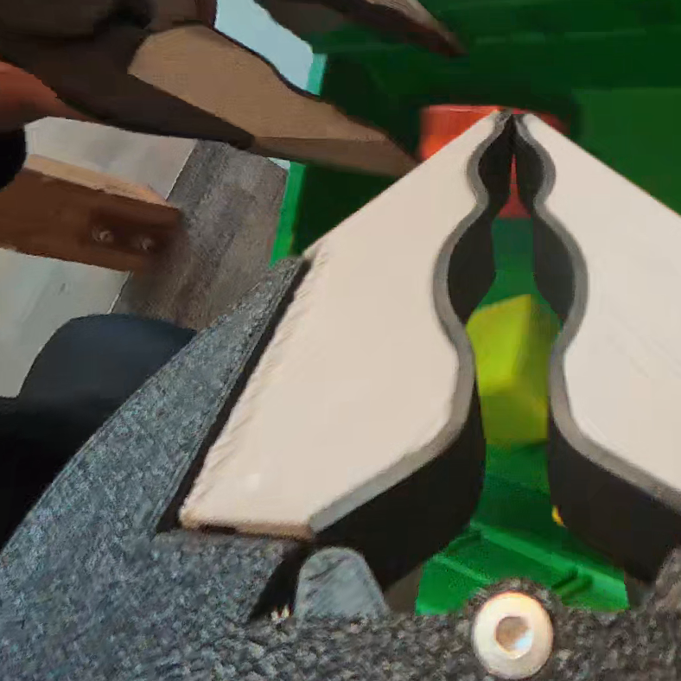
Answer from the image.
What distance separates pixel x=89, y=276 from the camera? Approximately 210.8 cm
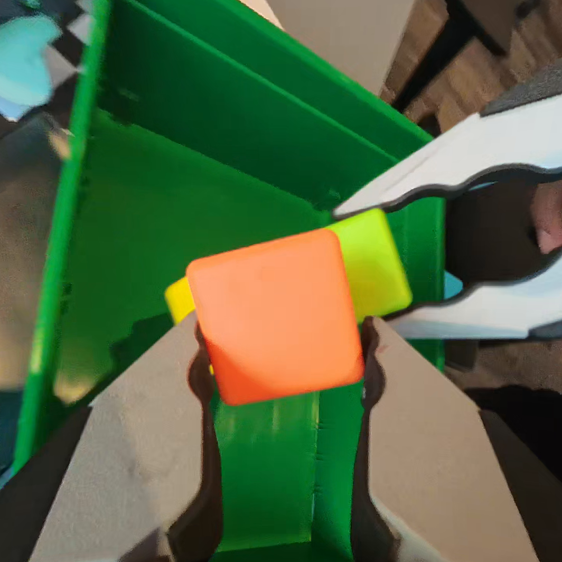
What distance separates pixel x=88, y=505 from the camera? Approximately 6.6 cm
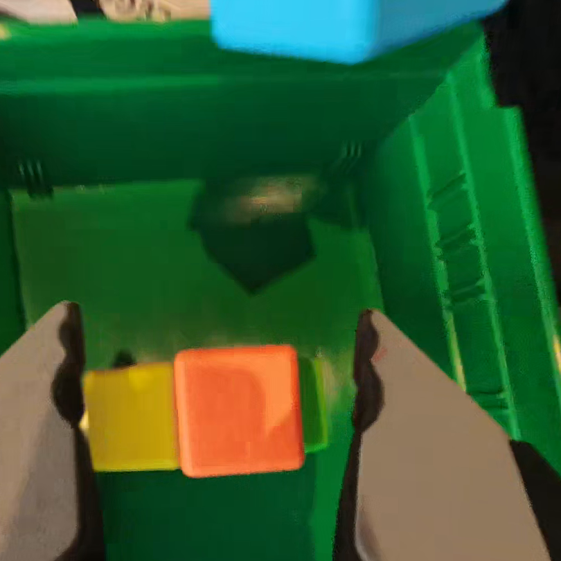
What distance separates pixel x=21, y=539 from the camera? Approximately 6.6 cm
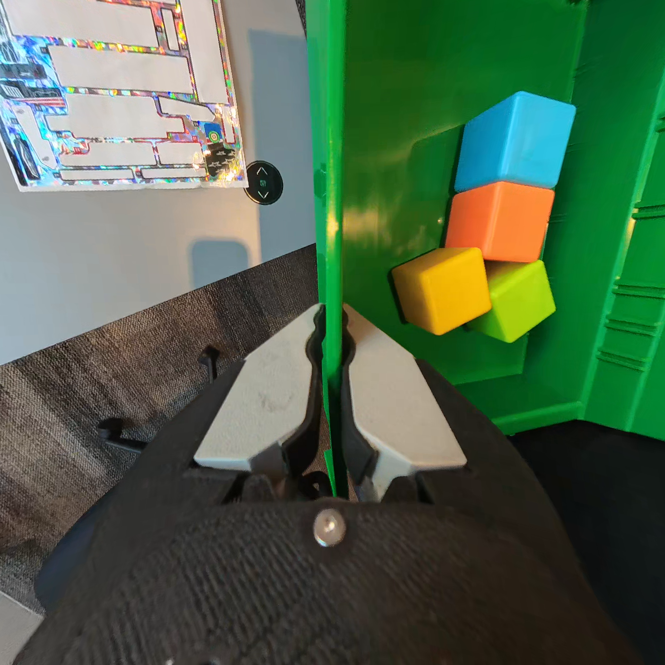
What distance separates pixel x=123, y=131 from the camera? Approximately 20.6 cm
